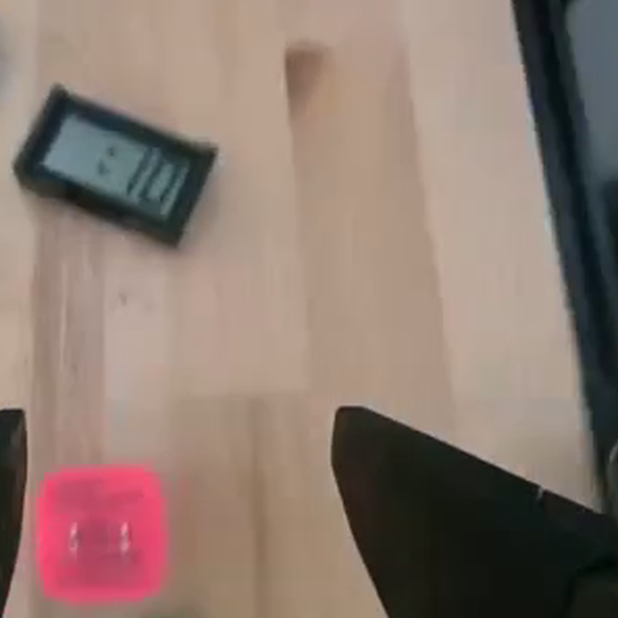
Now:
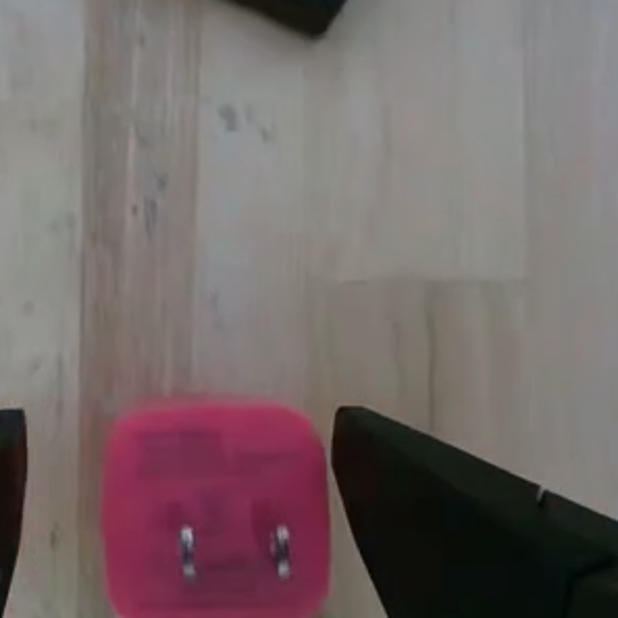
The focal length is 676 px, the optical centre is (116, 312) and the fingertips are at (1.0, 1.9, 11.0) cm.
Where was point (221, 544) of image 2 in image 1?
[107, 547]
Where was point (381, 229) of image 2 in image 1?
[218, 364]
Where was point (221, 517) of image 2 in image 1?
[108, 532]
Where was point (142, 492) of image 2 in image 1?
[63, 516]
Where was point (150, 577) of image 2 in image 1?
[66, 568]
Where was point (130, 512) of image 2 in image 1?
[55, 528]
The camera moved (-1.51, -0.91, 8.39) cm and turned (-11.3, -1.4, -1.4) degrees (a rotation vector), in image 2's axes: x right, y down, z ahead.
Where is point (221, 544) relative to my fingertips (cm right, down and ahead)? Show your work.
In image 1: (107, 547)
Lens distortion: small
Corrected for the turn = (107, 547) rotated by (11.3, 1.4, 1.4) degrees = (120, 405)
Disparity in y = 405 − 544 = -139 px
Pixels from centre = 405 − 312 = 93 px
Depth = (focal length × move down − pixels from centre × move ahead) ÷ disparity = (676 × (-0.91) − 93 × 8.39) ÷ (-139) = (-615.16 − 780.27) ÷ (-139) = -1395.43 ÷ (-139) = 10.0 cm
Right of the camera = (x − centre x) × depth ÷ focal length = (221 − 116) × 10.0 ÷ 676 = 1.6 cm
Down from the camera = (y − centre y) × depth ÷ focal length = (544 − 312) × 10.0 ÷ 676 = 3.4 cm
Offset = (right, down, depth) − fingertips = (1.6, 3.4, 10.0) − (1.0, 1.9, 11.0) = (0.6, 1.5, -1.0) cm
Between the fingers? maybe
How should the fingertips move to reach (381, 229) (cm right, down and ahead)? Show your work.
In image 1: (218, 364)
Lens distortion: small
Corrected for the turn = (218, 364) rotated by (11.3, 1.4, 1.4) degrees = (236, 233)
Disparity in x = 236 − 381 = -145 px
Pixels from centre = 236 − 116 = 120 px
Depth = (focal length × move right − pixels from centre × move ahead) ÷ disparity = (676 × (-1.51) − 120 × 8.39) ÷ (-145) = (-1020.76 − 1006.8) ÷ (-145) = -2027.56 ÷ (-145) = 14.0 cm
Right of the camera = (x − centre x) × depth ÷ focal length = (381 − 116) × 14.0 ÷ 676 = 5.5 cm
Down from the camera = (y − centre y) × depth ÷ focal length = (229 − 312) × 14.0 ÷ 676 = -1.7 cm
Offset = (right, down, depth) − fingertips = (5.5, -1.7, 14.0) − (1.0, 1.9, 11.0) = (4.5, -3.6, 3.0) cm
Between the fingers? no
